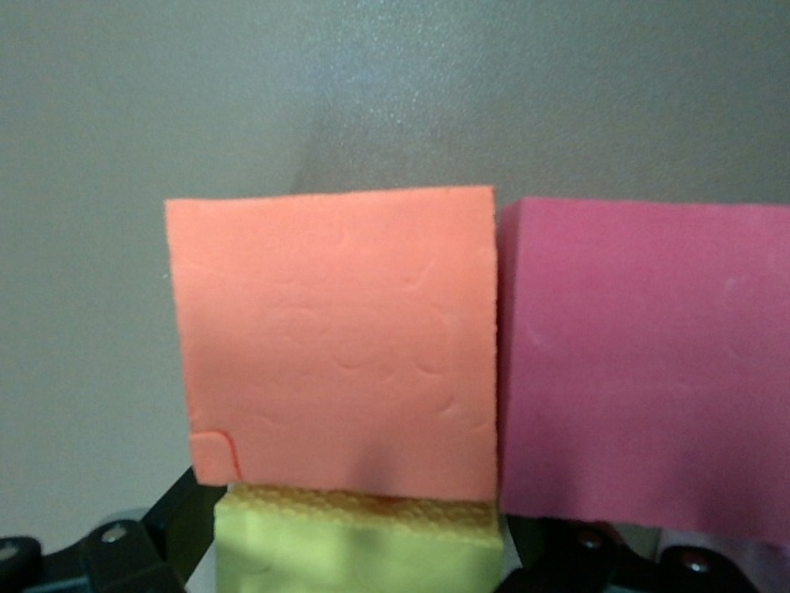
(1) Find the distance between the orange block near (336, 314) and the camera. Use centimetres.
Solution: Roughly 8.9 cm
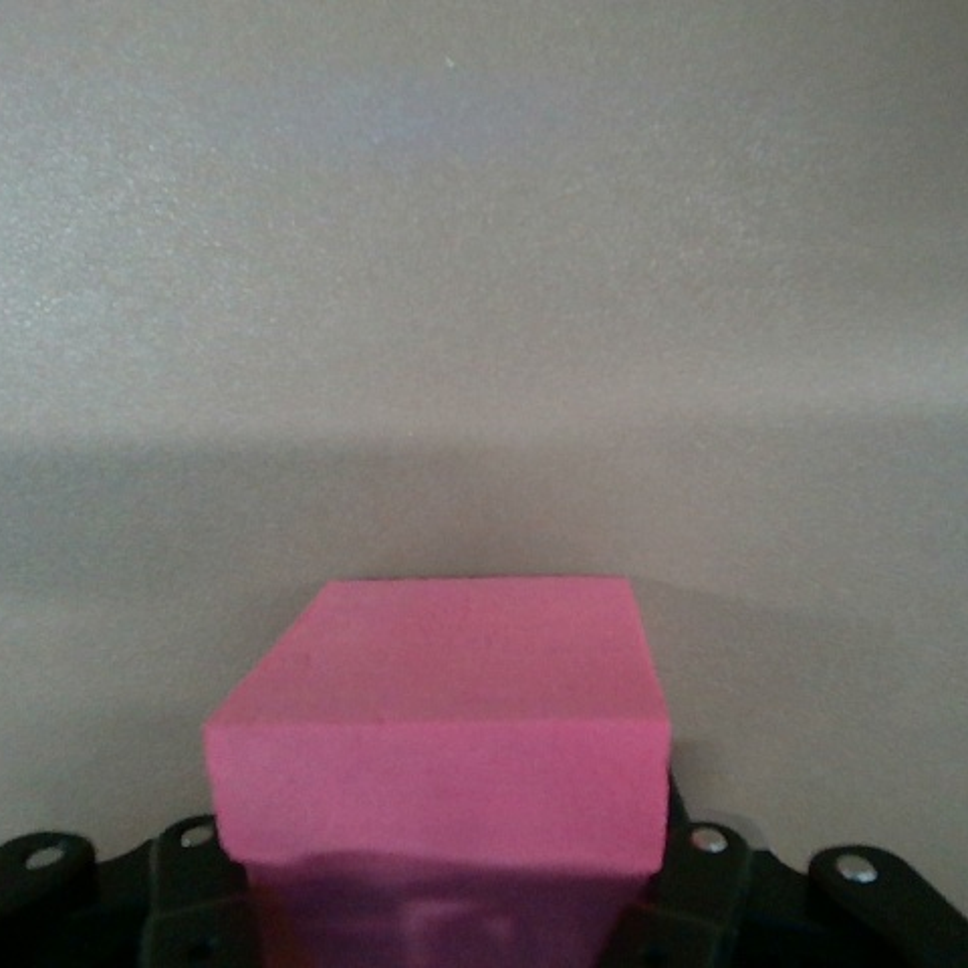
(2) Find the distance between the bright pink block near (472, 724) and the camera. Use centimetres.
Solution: Roughly 9.7 cm
